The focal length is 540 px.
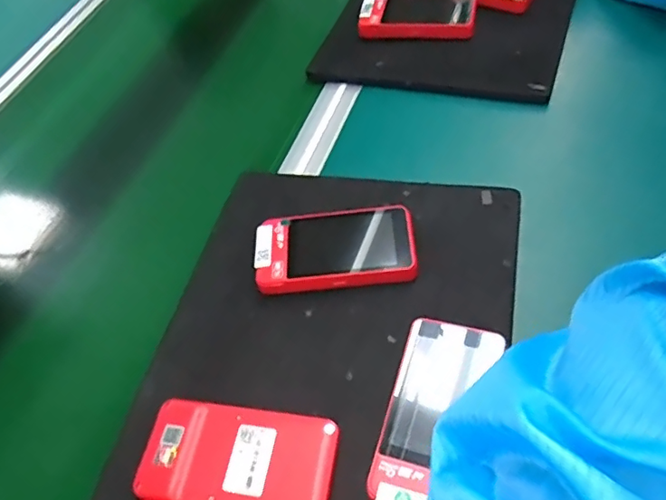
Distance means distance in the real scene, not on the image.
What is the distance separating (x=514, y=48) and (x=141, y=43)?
75.7 centimetres

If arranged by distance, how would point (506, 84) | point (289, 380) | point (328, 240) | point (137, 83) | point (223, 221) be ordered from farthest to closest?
point (137, 83)
point (506, 84)
point (223, 221)
point (328, 240)
point (289, 380)

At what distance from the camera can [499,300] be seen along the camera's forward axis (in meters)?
0.384

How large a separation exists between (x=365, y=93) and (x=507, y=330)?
0.304m

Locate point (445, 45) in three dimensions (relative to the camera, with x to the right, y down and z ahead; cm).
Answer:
(11.6, -21.0, 55.9)

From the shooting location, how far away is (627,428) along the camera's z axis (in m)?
0.248

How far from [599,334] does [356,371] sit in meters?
0.153

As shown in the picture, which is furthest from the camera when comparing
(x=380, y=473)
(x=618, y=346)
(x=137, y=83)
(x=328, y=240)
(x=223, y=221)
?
(x=137, y=83)

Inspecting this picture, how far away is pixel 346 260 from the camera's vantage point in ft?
1.356

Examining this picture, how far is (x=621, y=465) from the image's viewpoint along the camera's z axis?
0.238 meters

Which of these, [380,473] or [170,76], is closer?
[380,473]

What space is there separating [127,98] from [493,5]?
758mm

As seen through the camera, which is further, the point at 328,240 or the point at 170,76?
the point at 170,76

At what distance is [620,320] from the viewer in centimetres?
28.6

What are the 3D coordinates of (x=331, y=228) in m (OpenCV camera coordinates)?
(-0.001, -0.017, 0.427)

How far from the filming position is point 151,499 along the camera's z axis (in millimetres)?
323

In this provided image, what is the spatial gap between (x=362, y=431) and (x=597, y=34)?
462mm

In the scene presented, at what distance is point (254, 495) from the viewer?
0.316 m

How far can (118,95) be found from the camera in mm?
1059

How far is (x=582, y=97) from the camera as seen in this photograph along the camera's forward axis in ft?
1.661

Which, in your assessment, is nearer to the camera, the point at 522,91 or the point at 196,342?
the point at 196,342

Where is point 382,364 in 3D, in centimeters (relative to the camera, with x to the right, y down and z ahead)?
(3.3, 7.8, 36.7)

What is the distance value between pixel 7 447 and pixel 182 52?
0.777 metres
